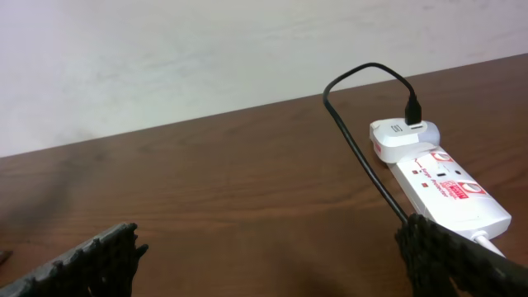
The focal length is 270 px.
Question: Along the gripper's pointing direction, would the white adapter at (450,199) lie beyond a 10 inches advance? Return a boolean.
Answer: false

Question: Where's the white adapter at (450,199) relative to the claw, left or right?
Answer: right

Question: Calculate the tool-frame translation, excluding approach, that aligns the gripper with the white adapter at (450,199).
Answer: right 7.2 inches and down 3.2 inches

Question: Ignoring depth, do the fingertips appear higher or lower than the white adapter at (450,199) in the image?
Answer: lower

